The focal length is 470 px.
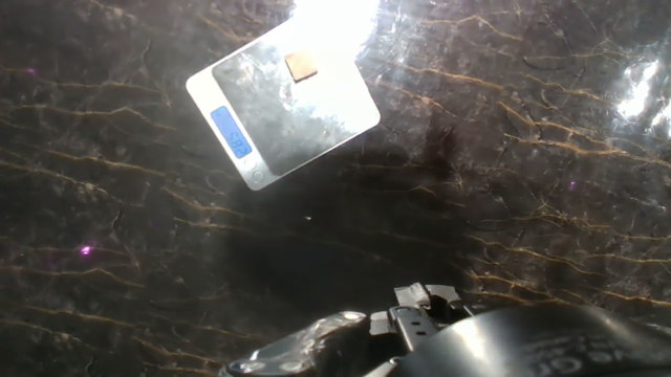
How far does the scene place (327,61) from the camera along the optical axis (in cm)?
38.6

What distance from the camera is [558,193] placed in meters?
0.43

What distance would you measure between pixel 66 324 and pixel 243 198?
0.20 metres

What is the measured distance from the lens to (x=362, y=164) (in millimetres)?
412

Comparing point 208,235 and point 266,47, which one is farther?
point 208,235

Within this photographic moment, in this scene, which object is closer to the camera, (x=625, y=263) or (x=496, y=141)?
(x=496, y=141)

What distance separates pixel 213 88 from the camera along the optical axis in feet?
1.26

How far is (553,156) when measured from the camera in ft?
1.37

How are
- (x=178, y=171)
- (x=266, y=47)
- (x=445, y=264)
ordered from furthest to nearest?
1. (x=445, y=264)
2. (x=178, y=171)
3. (x=266, y=47)

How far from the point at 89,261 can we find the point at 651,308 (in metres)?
0.53

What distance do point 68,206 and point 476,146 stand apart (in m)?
0.36

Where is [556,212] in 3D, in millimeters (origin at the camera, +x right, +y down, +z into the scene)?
(193, 18, 430)

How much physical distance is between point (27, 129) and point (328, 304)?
297mm

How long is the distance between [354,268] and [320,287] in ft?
0.12

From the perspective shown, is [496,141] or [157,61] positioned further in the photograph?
[496,141]

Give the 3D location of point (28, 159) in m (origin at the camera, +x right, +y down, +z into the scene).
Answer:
(-0.264, -0.027, 0.400)

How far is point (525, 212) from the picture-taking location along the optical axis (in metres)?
0.43

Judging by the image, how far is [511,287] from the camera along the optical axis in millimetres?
446

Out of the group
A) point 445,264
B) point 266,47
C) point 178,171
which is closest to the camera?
point 266,47

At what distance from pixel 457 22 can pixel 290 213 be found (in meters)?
0.21

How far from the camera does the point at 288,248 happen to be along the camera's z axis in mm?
427

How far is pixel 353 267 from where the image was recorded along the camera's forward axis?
0.43m

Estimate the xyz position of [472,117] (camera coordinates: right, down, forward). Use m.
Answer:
(0.111, -0.063, 0.406)
